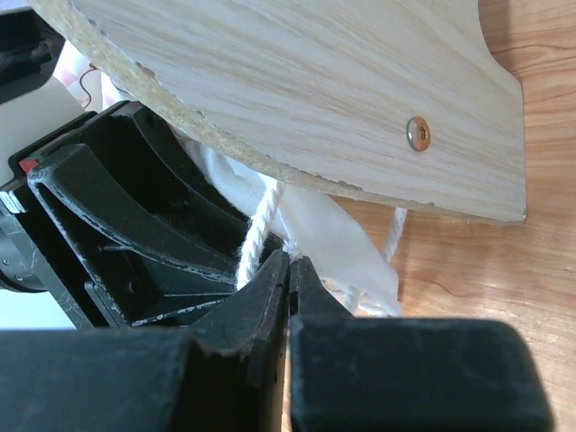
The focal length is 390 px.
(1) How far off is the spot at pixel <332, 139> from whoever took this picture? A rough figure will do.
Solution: 10 cm
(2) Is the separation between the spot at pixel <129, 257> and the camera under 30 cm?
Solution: Yes
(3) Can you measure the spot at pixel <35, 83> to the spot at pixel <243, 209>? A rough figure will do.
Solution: 10 cm
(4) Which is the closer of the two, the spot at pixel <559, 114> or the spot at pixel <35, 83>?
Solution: The spot at pixel <35, 83>
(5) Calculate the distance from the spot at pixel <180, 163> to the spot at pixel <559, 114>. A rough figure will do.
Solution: 18 cm
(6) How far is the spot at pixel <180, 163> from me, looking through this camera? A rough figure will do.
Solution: 18 cm
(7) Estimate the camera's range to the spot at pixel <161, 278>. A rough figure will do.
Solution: 17 cm
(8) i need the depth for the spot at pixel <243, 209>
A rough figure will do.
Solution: 18 cm
